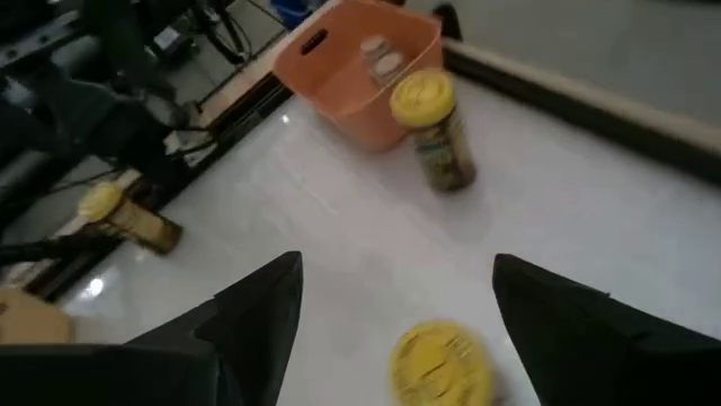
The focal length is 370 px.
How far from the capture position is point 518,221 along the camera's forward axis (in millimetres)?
305

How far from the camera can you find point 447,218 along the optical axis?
33.5 centimetres

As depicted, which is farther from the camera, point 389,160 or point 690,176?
point 389,160

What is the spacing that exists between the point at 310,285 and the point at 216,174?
0.276 metres

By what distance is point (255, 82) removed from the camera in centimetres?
58.4

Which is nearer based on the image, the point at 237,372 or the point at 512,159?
the point at 237,372

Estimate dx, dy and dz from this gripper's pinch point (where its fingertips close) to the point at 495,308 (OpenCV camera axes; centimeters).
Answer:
(8.8, 6.1, 16.6)

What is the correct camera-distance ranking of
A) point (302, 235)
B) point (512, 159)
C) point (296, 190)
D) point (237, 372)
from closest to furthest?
point (237, 372)
point (512, 159)
point (302, 235)
point (296, 190)

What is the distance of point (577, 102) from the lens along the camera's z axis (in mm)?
330

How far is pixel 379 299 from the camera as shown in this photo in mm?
320

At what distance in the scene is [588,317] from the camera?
0.226ft

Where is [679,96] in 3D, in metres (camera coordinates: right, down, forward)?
(1.039, -0.357, 1.188)

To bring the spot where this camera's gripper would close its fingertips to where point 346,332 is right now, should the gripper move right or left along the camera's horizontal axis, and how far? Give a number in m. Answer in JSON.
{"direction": "left", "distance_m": 0.028}

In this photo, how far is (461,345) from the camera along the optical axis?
0.220m

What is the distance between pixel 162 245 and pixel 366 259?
11.17 inches

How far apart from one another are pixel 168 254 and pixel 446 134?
0.398 m

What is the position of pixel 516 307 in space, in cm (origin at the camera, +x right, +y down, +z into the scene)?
(3.9, 2.7, 9.4)

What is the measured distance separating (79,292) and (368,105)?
1.645 feet

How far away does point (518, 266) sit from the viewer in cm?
9.5

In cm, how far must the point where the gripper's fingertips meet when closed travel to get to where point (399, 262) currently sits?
22.5

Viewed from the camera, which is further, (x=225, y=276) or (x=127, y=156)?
(x=127, y=156)

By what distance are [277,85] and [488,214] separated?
1.386 feet

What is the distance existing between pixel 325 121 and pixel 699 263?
41.1 centimetres

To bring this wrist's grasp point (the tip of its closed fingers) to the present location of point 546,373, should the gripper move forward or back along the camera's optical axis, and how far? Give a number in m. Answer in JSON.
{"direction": "back", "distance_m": 0.027}

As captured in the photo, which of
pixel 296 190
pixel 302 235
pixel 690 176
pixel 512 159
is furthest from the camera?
pixel 296 190

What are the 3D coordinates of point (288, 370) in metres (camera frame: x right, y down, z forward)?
(-0.068, 0.147, 0.318)

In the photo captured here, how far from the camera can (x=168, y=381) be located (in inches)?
1.84
